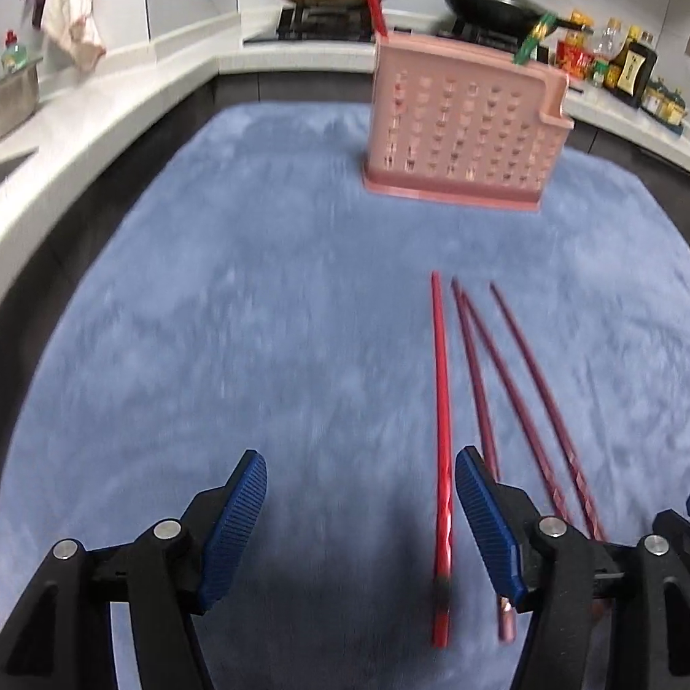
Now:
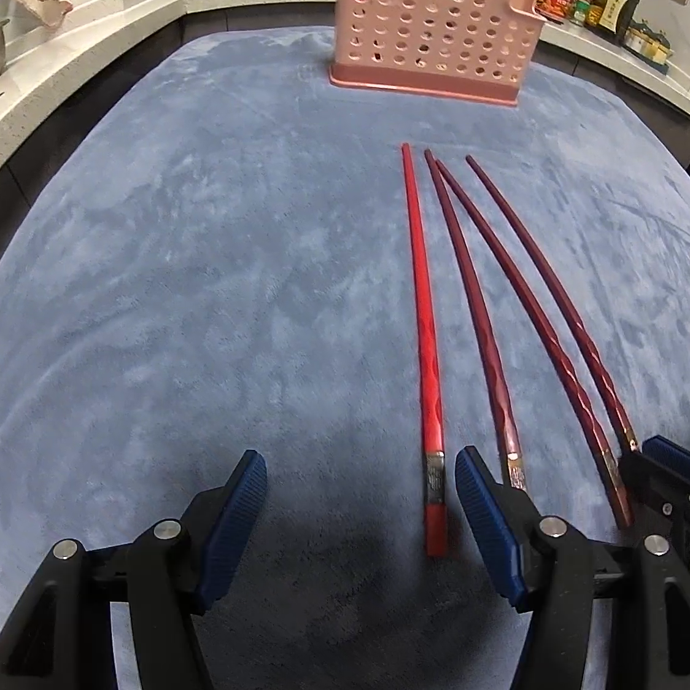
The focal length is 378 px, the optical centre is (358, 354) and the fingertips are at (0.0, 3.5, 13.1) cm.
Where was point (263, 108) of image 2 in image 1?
[300, 216]
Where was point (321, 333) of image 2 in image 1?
[359, 472]
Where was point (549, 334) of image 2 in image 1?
[546, 468]
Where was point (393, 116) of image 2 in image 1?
[423, 234]
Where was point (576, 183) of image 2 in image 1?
[589, 302]
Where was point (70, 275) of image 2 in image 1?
[125, 389]
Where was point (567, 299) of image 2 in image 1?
[566, 432]
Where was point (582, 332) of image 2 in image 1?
[575, 462]
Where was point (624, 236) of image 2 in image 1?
[628, 354]
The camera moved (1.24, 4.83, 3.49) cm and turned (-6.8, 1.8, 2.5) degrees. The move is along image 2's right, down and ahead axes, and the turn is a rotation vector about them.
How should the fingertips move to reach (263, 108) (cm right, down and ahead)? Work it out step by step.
Same point in image 1: (300, 216)
Lens distortion: too large to triangulate
Estimated depth: about 24.7 cm
Right of the camera: about -7.5 cm
Down from the camera: about -19.5 cm
Offset = (right, down, depth) - fingertips = (-7.5, -19.5, 24.7) - (0.0, 3.5, 13.1) = (-7.5, -23.0, 11.6) cm
Between the fingers? no
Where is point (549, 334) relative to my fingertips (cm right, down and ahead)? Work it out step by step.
Same point in image 1: (546, 468)
Lens distortion: too large to triangulate
Estimated depth: about 16.7 cm
Right of the camera: about 9.3 cm
Down from the camera: about -1.0 cm
Offset = (right, down, depth) - fingertips = (9.3, -1.0, 16.7) - (0.0, 3.5, 13.1) = (9.3, -4.5, 3.6) cm
Between the fingers? no
